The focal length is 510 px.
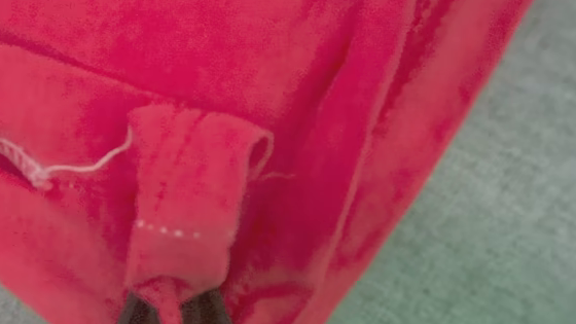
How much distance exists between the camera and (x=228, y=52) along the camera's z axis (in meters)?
0.090

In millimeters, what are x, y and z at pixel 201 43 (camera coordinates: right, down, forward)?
(-15, -21, 90)

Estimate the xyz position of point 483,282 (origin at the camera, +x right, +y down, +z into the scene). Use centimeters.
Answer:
(3.4, 2.2, 10.0)

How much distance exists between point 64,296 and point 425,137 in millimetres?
72

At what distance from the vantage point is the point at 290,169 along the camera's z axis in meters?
0.091

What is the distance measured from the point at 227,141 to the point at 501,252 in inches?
2.10

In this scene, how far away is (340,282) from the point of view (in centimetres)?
9.4

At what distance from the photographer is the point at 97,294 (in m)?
0.092

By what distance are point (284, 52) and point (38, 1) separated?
4.8 cm

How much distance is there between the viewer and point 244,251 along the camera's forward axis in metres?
0.091

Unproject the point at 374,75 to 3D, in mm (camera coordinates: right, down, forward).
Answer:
(13, -14, 87)

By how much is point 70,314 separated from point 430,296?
2.68 inches

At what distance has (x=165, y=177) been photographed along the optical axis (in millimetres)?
83

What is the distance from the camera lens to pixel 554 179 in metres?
0.100

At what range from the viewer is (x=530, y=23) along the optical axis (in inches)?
3.94

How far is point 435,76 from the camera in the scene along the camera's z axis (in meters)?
0.091

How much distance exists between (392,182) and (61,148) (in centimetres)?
5.9

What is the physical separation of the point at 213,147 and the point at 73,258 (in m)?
0.037
